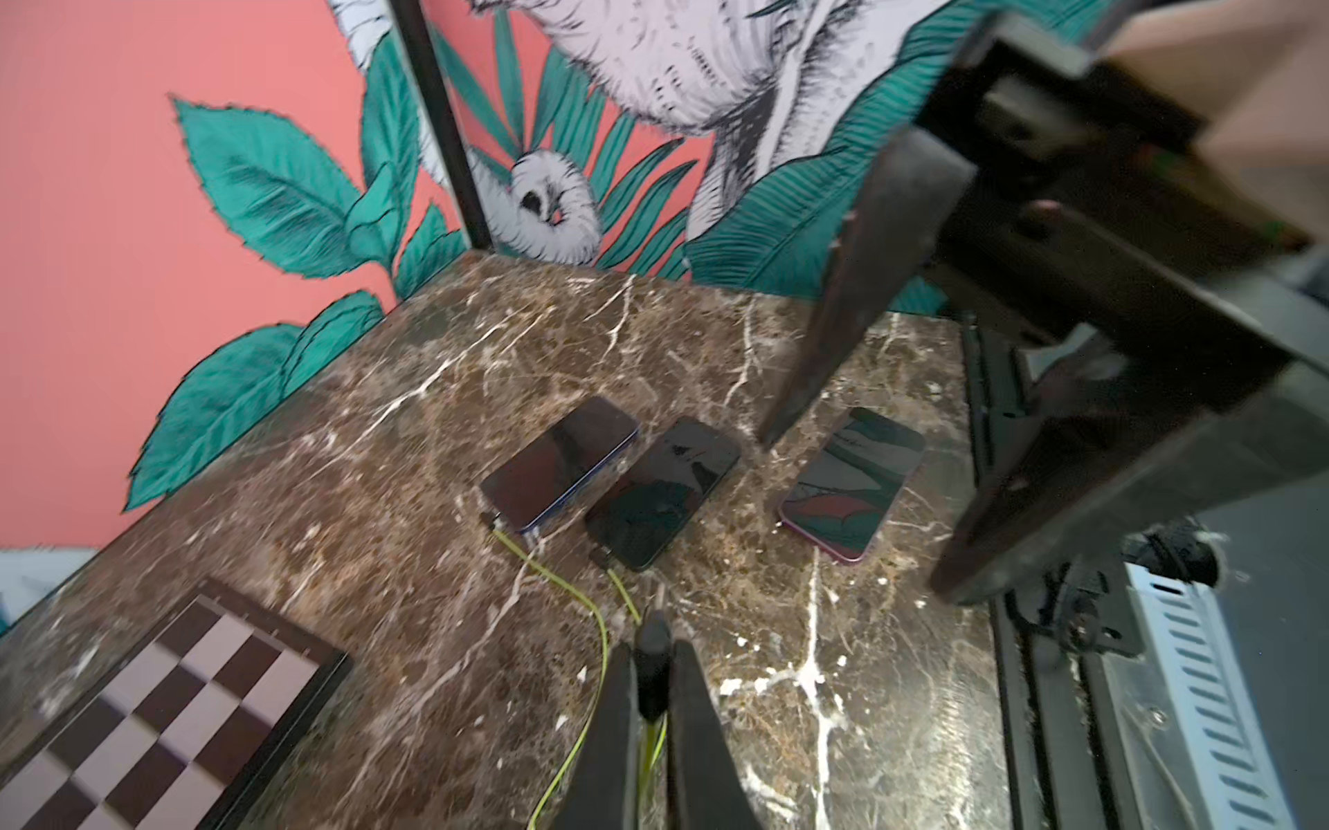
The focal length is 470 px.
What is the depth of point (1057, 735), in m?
0.278
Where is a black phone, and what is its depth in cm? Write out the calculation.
Location: (653, 499)
Edge pixels: (608, 550), (713, 428)
Span in pixels = sqrt((713 - 608)^2 + (550 - 428)^2) = 161 px
Physical span: about 14.7 cm
Depth = focal length * physical span / span in pixels = 470 * 14.7 / 161 = 42.9 cm
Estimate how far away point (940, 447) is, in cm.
42.5
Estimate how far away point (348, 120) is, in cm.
59.0
